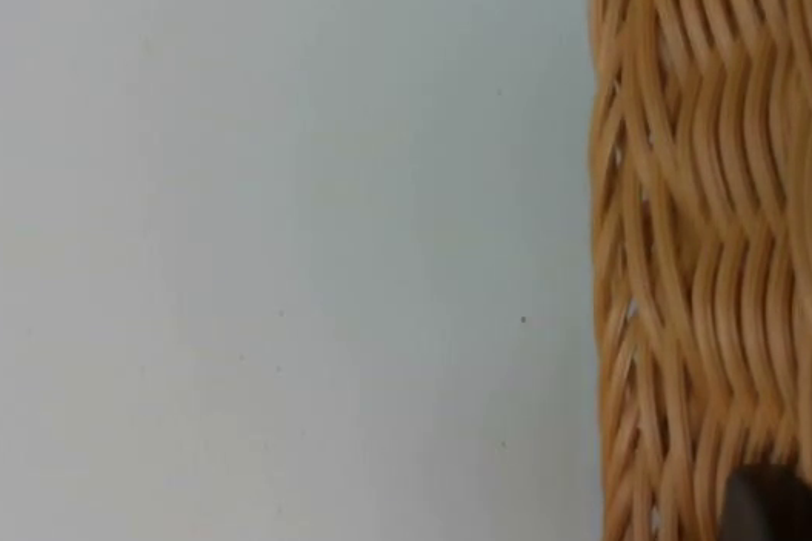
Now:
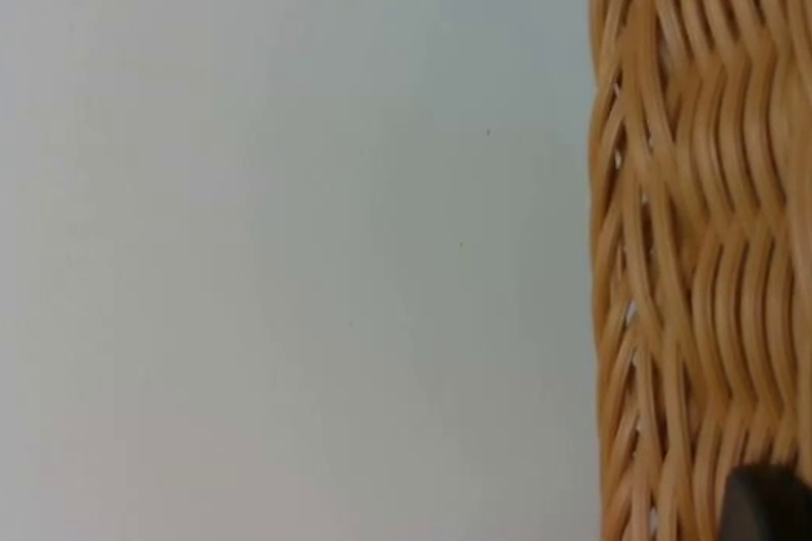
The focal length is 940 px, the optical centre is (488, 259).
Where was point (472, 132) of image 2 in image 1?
out of view
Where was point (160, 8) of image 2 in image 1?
out of view
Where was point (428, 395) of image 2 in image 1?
[260, 137]
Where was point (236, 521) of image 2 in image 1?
[34, 279]
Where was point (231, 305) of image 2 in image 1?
[0, 28]
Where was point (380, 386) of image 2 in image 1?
[201, 127]
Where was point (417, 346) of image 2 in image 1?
[243, 81]
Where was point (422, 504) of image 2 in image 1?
[261, 256]
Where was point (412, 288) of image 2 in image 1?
[232, 12]
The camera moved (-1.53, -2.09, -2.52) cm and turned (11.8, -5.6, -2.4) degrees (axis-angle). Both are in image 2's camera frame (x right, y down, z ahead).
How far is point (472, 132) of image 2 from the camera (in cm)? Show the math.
Match in image 1: out of view, so can't triangulate
Depth ≈ 28.4 cm
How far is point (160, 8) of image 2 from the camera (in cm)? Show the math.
Match in image 1: out of view, so can't triangulate
Depth ≈ 24.8 cm
